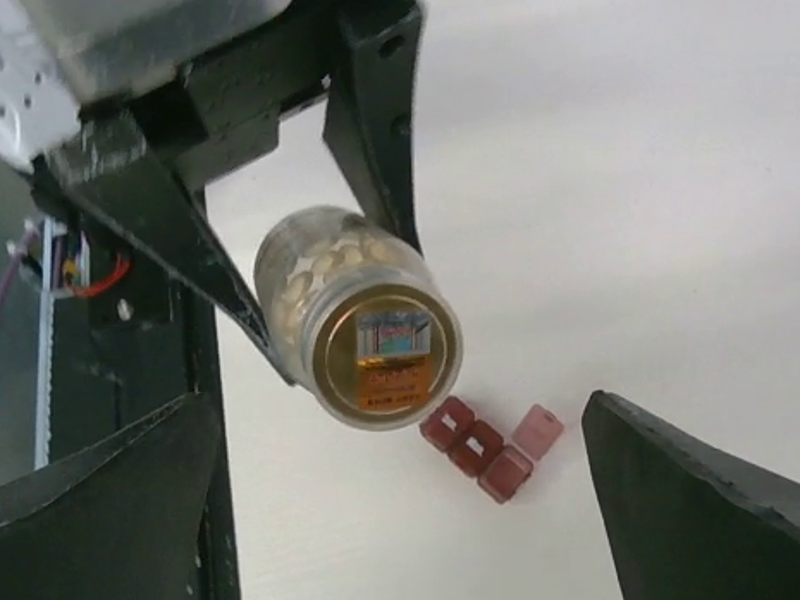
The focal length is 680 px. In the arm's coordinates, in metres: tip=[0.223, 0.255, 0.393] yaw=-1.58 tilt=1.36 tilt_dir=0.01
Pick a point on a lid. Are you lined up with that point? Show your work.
Lid: pixel (387, 348)
Where the gripper would land if it went straight down: (435, 588)
Gap right in the image ≈ -0.004 m
Gap up in the image ≈ 0.018 m
Image right, in the arm's axes = (cos(yaw), sin(yaw)) = (cos(-1.58), sin(-1.58)) = (-0.009, -1.000)
Image up, in the arm's axes = (-sin(yaw), cos(yaw)) = (1.000, -0.009)
Move = gap right × image right + gap up × image up = -0.004 × (-0.009, -1.000) + 0.018 × (1.000, -0.009) = (0.018, 0.004) m
Goal = tip + move = (0.223, 0.255) + (0.018, 0.004) = (0.241, 0.259) m
Distance to move = √(0.018² + 0.004²) = 0.018 m
Lined up (within 0.02 m)? 0.018 < 0.02, so yes
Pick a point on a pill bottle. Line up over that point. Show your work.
Pill bottle: pixel (360, 322)
Where the gripper would land if it went straight down: (435, 588)
Gap right in the image ≈ -0.010 m
Gap up in the image ≈ 0.022 m
Image right, in the arm's axes = (cos(yaw), sin(yaw)) = (cos(-1.58), sin(-1.58)) = (-0.009, -1.000)
Image up, in the arm's axes = (-sin(yaw), cos(yaw)) = (1.000, -0.009)
Move = gap right × image right + gap up × image up = -0.010 × (-0.009, -1.000) + 0.022 × (1.000, -0.009) = (0.022, 0.010) m
Goal = tip + move = (0.223, 0.255) + (0.022, 0.010) = (0.245, 0.265) m
Distance to move = √(0.022² + 0.010²) = 0.024 m
Lined up before moving (within 0.02 m)? 0.024 ≥ 0.02, so no
